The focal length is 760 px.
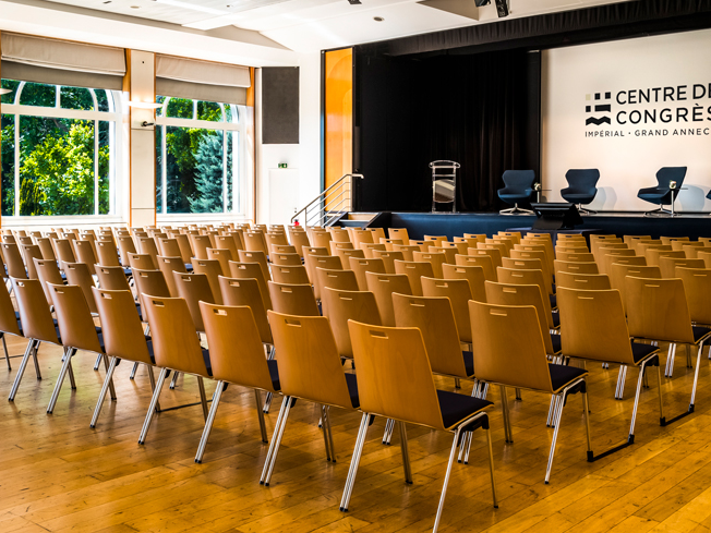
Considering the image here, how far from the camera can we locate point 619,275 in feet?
18.5

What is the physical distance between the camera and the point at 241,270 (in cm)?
587

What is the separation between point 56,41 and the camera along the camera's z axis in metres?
14.5

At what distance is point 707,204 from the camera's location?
46.7ft

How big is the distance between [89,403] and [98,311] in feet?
2.32

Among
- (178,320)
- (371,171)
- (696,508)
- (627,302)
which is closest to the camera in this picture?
(696,508)

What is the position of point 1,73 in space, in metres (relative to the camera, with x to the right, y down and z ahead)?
(-6.51, -3.55, 13.96)

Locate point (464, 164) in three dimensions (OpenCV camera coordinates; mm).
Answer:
(2487, -2349, 17313)

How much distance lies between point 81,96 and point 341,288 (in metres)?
12.3

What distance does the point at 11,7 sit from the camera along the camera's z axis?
12814 millimetres

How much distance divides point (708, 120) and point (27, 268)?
39.6 ft

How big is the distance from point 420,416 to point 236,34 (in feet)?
47.5

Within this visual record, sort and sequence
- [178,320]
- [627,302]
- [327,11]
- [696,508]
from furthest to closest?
[327,11] → [627,302] → [178,320] → [696,508]

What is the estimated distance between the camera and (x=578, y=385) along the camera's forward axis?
377 cm

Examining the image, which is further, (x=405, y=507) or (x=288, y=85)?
(x=288, y=85)

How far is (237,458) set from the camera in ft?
12.8

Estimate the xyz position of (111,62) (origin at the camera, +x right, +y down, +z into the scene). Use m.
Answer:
(-4.97, -4.16, 15.46)

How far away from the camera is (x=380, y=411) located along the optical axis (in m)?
3.30

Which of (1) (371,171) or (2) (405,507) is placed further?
(1) (371,171)

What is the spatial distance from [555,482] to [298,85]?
15.4 metres

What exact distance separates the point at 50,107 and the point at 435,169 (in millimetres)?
8229

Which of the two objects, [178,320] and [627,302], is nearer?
[178,320]

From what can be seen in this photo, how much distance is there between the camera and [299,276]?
5.80 m
